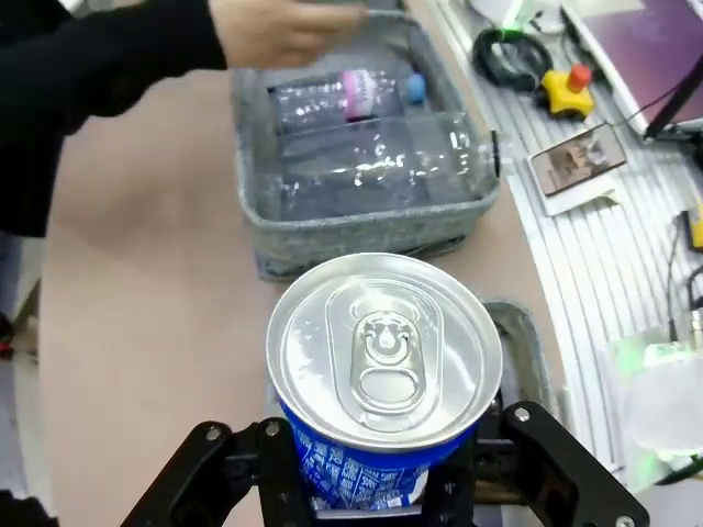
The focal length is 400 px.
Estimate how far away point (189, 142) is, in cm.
45.7
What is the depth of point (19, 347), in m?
1.057
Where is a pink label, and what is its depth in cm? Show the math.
Position in the image: (359, 87)
Endpoints: (345, 95), (375, 92)
Apparent size = √((375 − 345)² + (95 − 92)²) = 30 px
True size ≈ 3.4 cm
Depth = focal length × true size / apparent size = 400 × 3.4 / 30 = 45.3 cm
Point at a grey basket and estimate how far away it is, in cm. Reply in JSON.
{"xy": [391, 35], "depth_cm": 44.2}
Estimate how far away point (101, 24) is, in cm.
23.0
